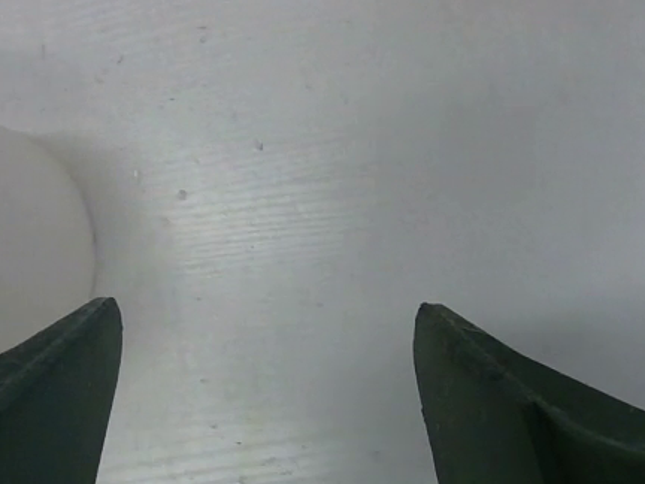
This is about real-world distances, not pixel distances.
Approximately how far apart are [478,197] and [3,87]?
0.206 metres

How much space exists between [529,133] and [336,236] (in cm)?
8.6

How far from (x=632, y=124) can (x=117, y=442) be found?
0.788 ft

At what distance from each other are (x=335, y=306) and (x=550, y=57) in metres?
0.130

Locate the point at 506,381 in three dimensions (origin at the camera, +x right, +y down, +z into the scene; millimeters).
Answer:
(27, 20, 97)

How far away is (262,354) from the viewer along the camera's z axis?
0.260 m

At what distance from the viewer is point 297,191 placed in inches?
10.34

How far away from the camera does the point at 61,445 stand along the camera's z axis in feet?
0.347

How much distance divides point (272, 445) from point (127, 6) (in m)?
0.193

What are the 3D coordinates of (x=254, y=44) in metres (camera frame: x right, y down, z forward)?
(-0.028, -0.082, 0.267)

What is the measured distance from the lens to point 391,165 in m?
0.261

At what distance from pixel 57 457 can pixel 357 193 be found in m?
0.176

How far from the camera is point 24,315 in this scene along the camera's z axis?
208 millimetres

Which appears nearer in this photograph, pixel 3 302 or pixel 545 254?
pixel 3 302

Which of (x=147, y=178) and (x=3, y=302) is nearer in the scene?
(x=3, y=302)

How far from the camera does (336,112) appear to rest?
264mm

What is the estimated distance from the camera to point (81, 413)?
0.117 m

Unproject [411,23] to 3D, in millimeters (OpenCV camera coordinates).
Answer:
(36, -89, 264)

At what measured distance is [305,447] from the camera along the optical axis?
257 millimetres

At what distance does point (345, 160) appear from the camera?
0.262 m
